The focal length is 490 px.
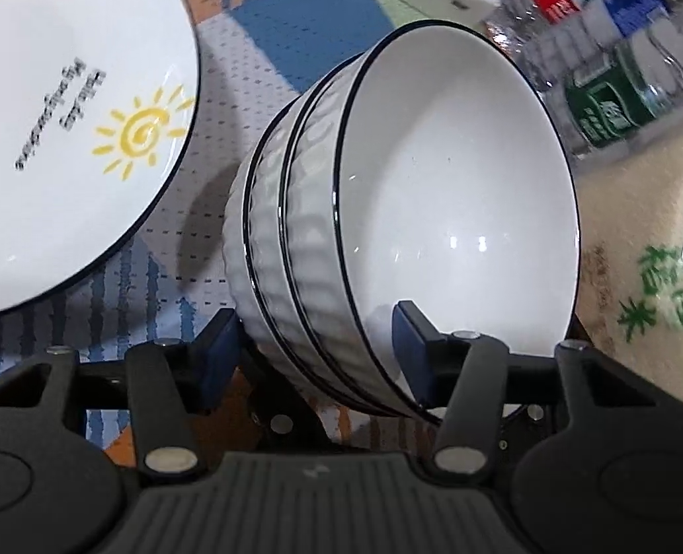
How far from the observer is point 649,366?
0.26m

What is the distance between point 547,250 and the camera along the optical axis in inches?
7.50

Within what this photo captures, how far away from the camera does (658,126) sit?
0.961ft

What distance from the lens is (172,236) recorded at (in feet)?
0.68

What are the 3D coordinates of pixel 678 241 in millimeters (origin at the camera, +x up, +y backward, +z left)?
(13, -242, -199)

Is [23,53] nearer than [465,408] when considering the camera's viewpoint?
No

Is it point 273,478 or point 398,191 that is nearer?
point 273,478

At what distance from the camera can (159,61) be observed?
176 mm

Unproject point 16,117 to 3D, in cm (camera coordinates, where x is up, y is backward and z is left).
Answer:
(5.7, -15.3, 12.5)

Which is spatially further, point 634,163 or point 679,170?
point 634,163

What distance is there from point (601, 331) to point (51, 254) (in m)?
0.30

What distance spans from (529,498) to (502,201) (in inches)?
6.32

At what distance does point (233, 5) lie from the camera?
25.4 cm

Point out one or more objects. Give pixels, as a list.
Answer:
- stack stand water bottles (631, 58)

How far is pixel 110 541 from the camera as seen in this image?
4.7 cm

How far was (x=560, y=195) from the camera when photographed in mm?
186

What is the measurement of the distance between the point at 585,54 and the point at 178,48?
30.7cm

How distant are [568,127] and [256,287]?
28.6 centimetres
